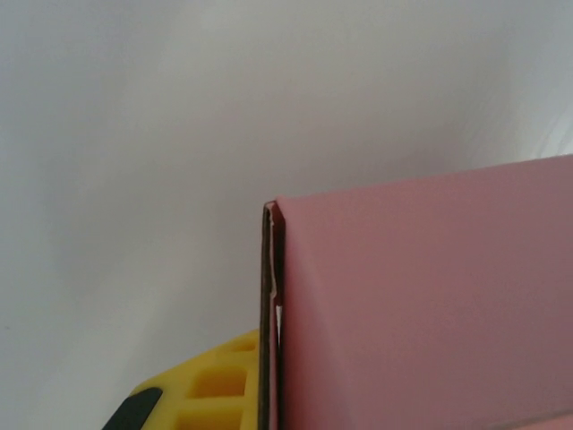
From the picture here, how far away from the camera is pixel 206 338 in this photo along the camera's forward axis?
0.225 metres

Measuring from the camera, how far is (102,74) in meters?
0.212

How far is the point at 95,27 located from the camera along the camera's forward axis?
20.9 cm

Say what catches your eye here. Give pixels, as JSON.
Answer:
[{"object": "pink card", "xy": [421, 313]}]

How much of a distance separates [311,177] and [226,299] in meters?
0.092

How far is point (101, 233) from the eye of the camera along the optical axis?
0.226 metres

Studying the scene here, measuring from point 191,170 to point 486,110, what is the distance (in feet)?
0.551

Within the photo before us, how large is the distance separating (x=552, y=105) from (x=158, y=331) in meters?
0.263

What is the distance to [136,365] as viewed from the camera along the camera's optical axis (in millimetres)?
235

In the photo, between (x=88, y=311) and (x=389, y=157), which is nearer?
(x=389, y=157)

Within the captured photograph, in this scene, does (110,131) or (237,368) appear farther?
(110,131)

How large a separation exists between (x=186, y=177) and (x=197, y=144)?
2.1cm

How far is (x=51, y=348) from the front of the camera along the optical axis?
0.799 ft

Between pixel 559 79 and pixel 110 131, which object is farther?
pixel 110 131

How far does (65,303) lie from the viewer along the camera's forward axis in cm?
23.7

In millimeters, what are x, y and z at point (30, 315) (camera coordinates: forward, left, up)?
(243, 176, -70)

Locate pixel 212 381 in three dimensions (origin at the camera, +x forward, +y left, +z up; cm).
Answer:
(7.0, 1.4, -3.3)

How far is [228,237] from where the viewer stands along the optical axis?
0.703 feet
